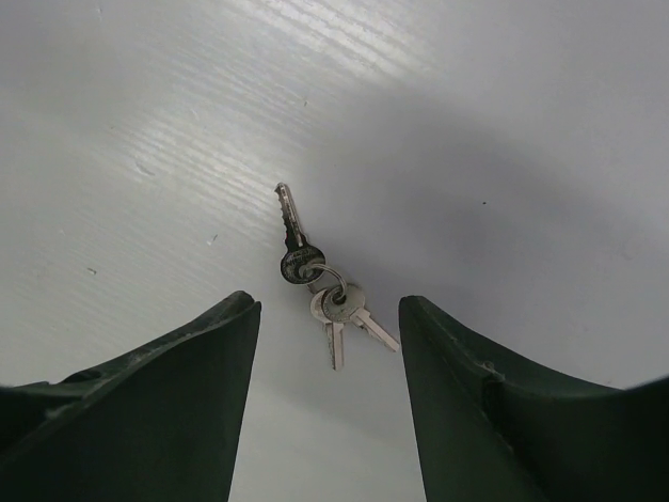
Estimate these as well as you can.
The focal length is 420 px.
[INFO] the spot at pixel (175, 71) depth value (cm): 15.9
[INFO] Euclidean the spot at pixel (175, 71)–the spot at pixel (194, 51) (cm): 1.1
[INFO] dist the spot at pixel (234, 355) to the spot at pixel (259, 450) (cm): 13.3
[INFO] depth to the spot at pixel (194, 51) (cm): 15.6
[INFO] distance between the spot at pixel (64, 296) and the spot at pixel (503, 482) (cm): 20.4
